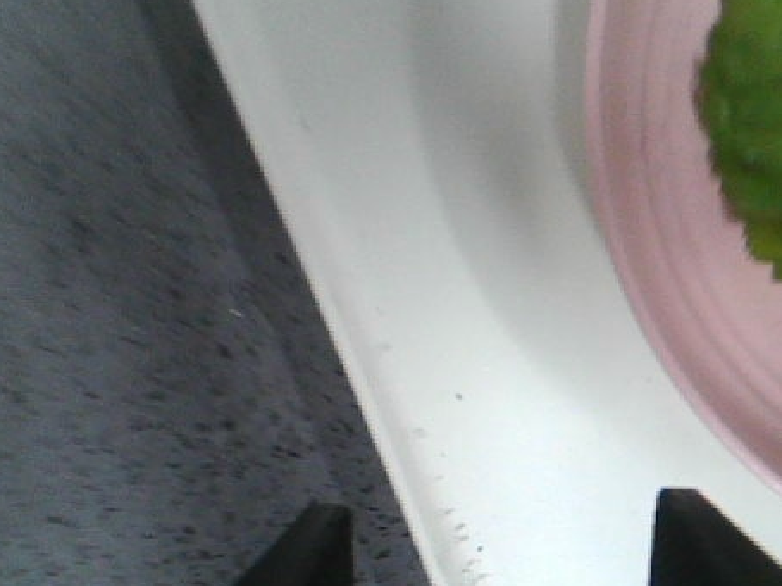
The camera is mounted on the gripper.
The tray located at x=407, y=95 sits 129mm from the gripper's fingertips.
